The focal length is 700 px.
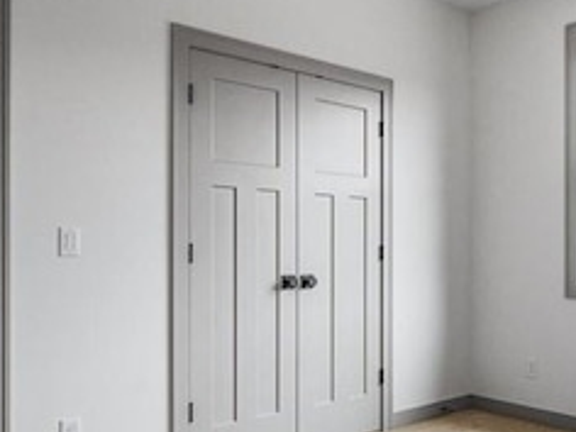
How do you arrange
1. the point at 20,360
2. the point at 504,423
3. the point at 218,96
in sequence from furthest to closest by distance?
the point at 504,423 → the point at 218,96 → the point at 20,360

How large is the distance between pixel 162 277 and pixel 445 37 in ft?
8.27

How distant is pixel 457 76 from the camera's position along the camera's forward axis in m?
4.66

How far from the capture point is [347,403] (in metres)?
3.99

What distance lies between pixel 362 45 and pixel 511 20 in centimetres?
109

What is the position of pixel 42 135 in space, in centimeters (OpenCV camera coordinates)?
(-95, -31, 301)

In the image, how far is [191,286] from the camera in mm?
3397

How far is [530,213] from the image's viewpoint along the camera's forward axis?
4.26 meters

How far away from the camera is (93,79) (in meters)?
3.15

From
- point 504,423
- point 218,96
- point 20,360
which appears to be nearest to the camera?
point 20,360

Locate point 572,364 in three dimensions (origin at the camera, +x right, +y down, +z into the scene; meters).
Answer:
(1.71, 0.89, 3.97)

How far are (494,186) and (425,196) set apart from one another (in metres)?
0.48

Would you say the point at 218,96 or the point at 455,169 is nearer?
the point at 218,96

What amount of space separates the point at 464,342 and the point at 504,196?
3.40 ft

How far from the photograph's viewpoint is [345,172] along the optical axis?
160 inches

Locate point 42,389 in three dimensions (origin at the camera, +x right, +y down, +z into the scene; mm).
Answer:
(-950, 698, 2957)

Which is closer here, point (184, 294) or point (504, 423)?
point (184, 294)

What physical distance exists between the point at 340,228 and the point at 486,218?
3.79ft

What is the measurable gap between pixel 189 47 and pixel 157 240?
0.91m

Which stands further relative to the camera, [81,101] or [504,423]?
[504,423]

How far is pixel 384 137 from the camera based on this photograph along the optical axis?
423cm

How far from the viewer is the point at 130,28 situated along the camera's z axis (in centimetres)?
327

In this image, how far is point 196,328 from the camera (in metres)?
3.41
